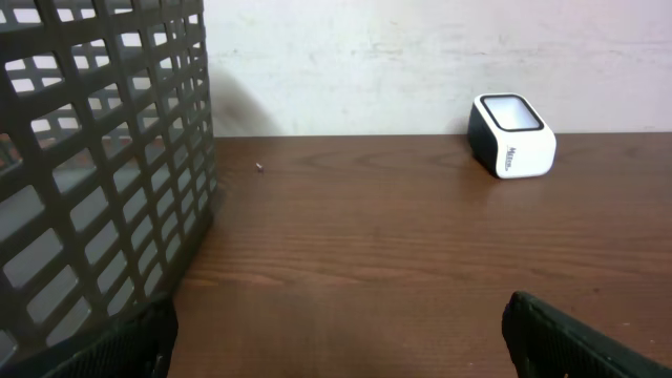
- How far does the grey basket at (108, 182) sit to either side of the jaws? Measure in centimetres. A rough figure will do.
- Left by 12 centimetres.
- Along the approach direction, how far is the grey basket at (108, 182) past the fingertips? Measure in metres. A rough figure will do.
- 0.10 metres.
